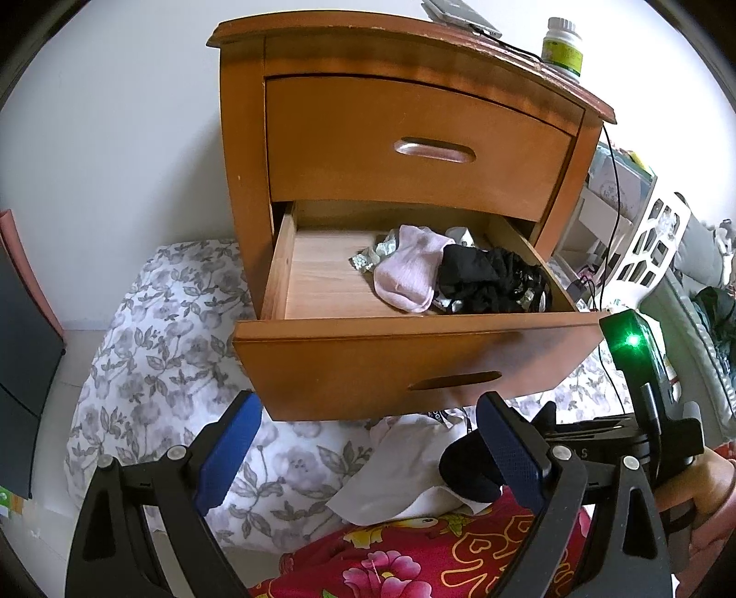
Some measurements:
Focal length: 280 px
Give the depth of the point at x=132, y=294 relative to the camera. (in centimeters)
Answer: ~52.6 cm
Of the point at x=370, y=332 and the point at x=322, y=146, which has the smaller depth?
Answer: the point at x=370, y=332
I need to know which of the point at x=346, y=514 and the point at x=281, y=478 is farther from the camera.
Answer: the point at x=281, y=478
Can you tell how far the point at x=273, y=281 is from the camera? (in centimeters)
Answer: ~25.7 cm
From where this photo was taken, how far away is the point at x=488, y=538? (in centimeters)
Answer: ~17.2 cm
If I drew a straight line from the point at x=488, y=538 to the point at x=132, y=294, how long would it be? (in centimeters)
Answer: ~81.8 cm
